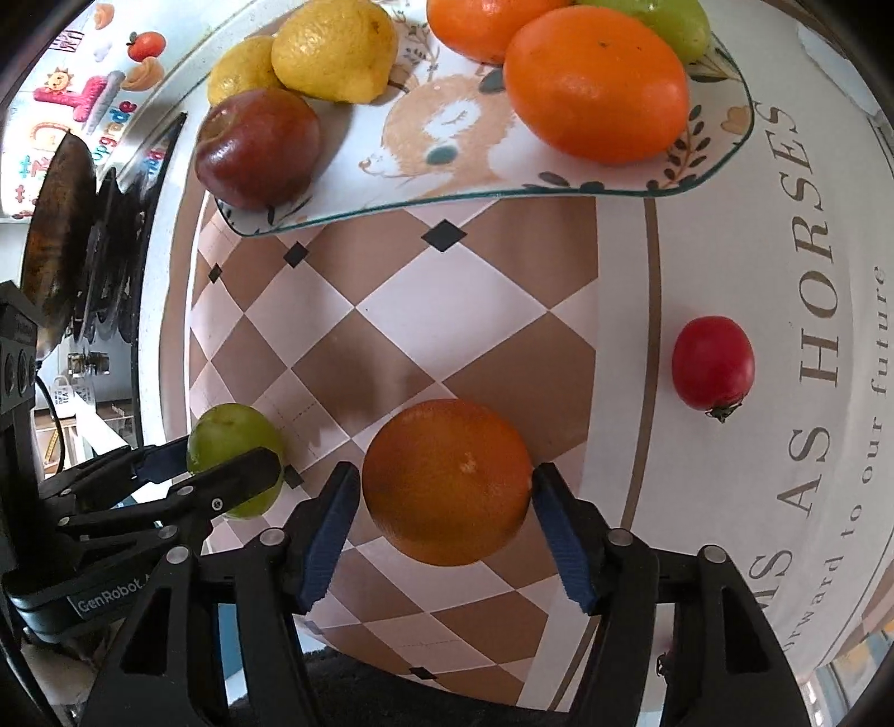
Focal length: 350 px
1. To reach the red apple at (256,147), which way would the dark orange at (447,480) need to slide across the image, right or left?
left
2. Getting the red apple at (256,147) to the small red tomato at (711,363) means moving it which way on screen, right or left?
right
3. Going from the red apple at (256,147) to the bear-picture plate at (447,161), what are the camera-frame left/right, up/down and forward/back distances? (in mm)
right by 80; down by 9; forward by 16
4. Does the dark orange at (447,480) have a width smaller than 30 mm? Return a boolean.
False
